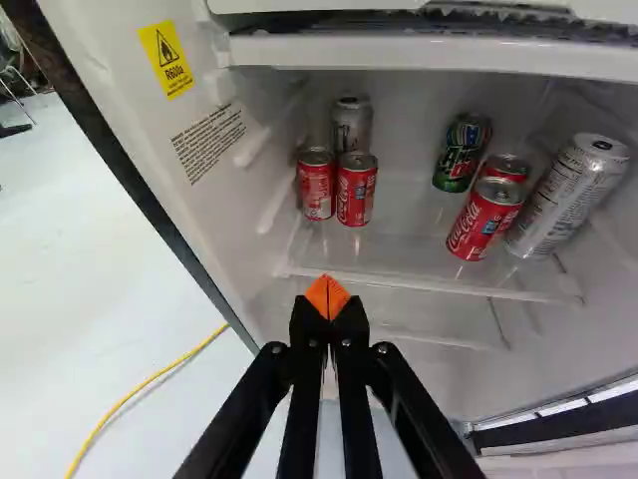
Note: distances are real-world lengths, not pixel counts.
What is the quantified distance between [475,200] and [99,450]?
2.752ft

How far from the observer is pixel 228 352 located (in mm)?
614

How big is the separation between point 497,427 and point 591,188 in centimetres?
45.0

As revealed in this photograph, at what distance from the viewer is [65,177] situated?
1247 millimetres

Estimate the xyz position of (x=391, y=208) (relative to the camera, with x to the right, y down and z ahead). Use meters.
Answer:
(0.141, -0.098, 0.540)

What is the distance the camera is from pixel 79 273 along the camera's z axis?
80.2cm

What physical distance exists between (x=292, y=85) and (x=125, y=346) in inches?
29.96

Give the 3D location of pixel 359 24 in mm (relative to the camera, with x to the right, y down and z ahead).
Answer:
(21, -156, 159)

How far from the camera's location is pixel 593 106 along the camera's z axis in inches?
11.24

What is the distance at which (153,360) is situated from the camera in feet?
1.980

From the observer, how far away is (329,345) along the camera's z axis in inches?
5.50

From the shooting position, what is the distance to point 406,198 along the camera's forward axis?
0.515 meters

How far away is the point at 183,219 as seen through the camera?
0.537 feet

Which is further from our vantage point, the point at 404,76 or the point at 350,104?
the point at 404,76

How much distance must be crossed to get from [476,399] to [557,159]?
49.0cm

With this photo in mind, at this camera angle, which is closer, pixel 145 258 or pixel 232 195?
pixel 232 195

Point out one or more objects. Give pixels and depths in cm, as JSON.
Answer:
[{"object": "red can", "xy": [483, 218], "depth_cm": 27.8}, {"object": "tall silver can", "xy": [568, 195], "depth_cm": 25.7}, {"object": "fridge shelf", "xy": [418, 262], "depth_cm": 53.0}]

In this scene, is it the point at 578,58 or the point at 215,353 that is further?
the point at 215,353
